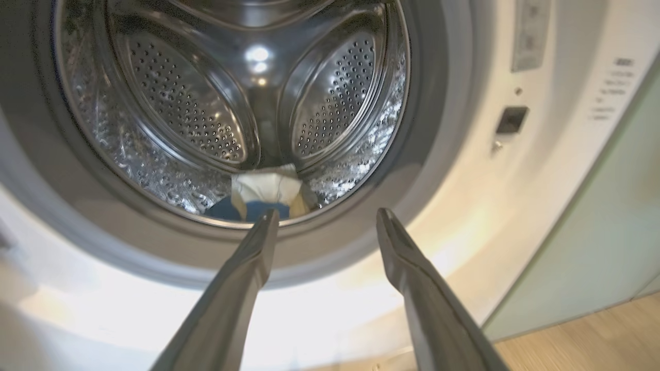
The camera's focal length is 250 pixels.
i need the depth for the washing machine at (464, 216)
Approximately 24.5 cm.

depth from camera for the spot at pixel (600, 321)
Estimated at 54.3 cm.

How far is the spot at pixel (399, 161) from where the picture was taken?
Maybe 24.3 cm.

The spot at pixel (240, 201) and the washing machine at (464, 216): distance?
The distance is about 30.0 cm.

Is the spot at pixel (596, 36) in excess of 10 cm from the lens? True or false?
True

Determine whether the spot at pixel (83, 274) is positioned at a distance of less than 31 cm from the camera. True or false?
True

